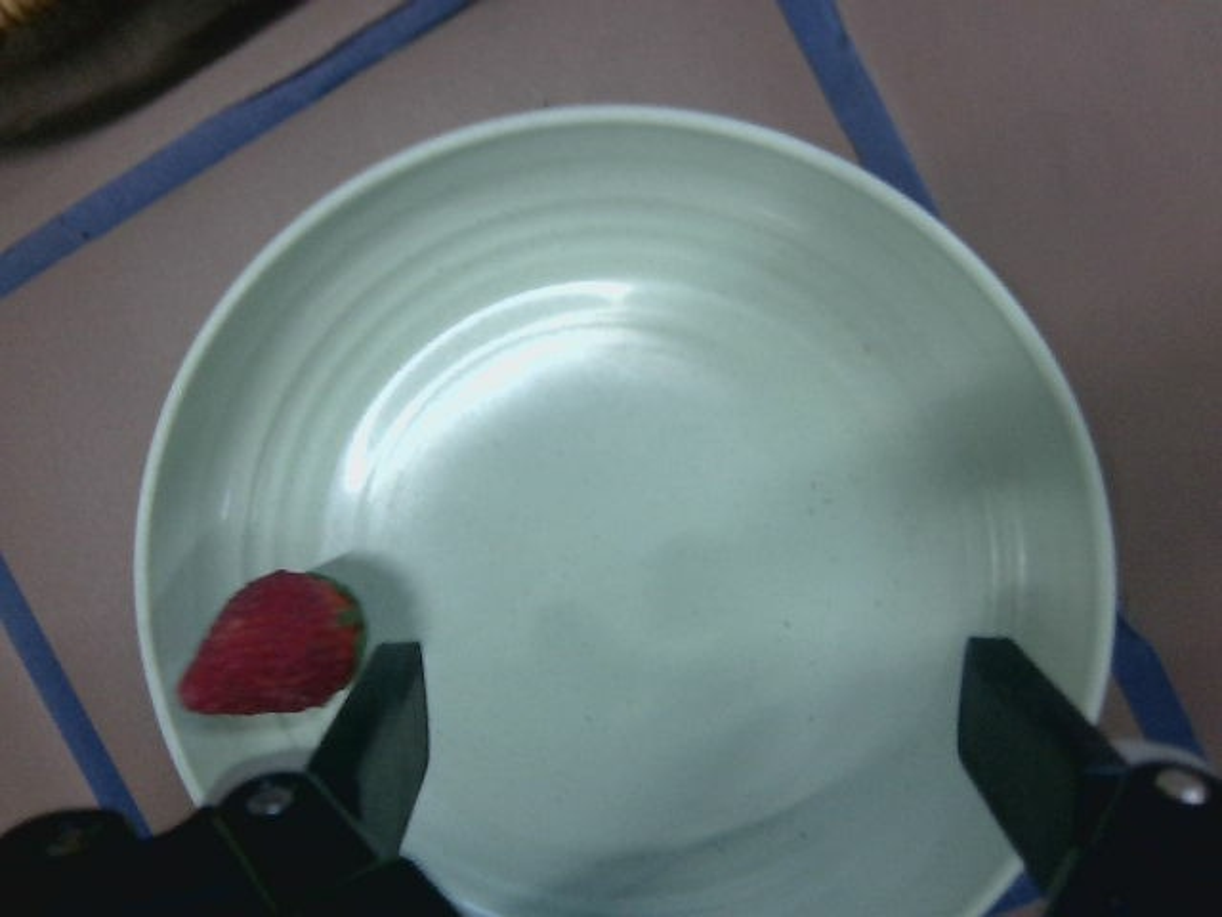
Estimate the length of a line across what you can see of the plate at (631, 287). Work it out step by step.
True size: about 19.3 cm
Opposite edges: (138, 511), (1108, 511)
Size in the image = 1108 - 138 = 970 px
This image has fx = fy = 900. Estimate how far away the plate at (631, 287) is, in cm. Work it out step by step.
Distance = focal length * true size / size in the image = 900 * 19.3 / 970 = 17.9 cm
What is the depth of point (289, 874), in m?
0.089
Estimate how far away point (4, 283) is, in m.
0.219
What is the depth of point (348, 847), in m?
0.092
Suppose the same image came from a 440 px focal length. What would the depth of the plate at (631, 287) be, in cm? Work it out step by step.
Distance = focal length * true size / size in the image = 440 * 19.3 / 970 = 8.8 cm
